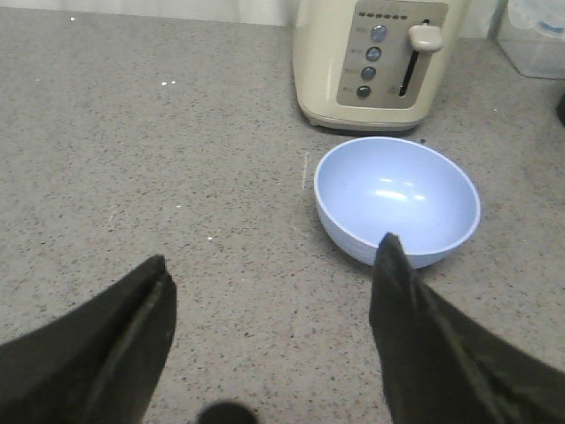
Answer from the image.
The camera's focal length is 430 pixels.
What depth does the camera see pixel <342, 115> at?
45.7 cm

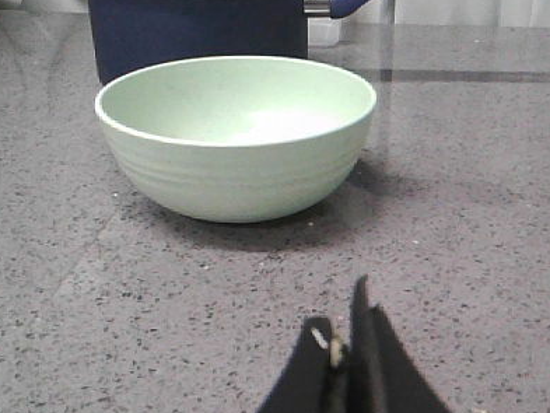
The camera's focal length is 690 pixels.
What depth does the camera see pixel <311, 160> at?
29.5 cm

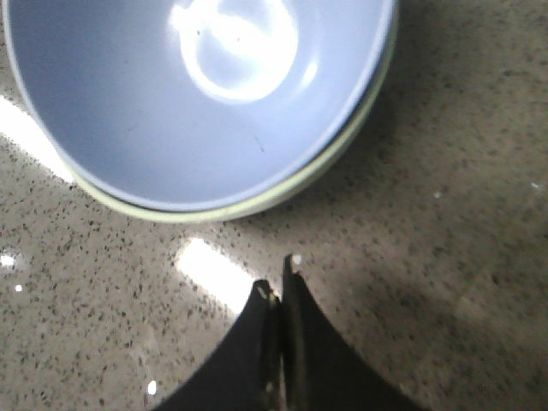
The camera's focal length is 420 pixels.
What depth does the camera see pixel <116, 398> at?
18.7 cm

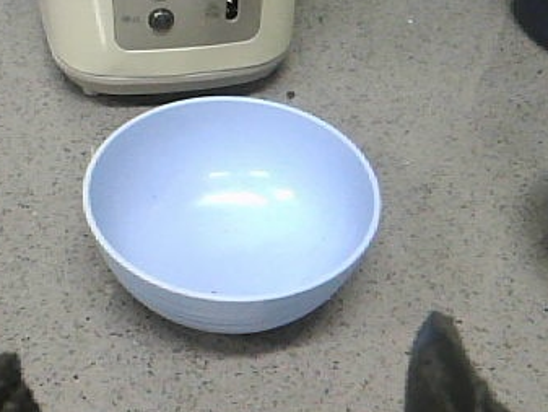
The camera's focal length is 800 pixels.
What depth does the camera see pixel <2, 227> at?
40.5 cm

